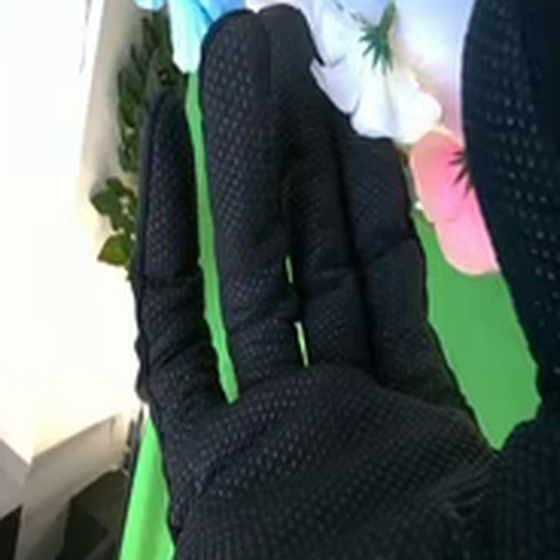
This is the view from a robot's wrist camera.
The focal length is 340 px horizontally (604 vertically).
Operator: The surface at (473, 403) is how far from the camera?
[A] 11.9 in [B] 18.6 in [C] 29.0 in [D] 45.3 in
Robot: C
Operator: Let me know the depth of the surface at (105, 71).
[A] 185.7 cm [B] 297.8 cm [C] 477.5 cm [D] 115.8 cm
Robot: B
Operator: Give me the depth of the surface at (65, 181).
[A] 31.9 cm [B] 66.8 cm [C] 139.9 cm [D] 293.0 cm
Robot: D
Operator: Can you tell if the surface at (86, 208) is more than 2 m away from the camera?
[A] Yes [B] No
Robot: A
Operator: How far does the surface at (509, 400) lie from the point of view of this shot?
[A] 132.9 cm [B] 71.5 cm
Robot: B
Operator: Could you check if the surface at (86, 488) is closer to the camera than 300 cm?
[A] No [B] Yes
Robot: A
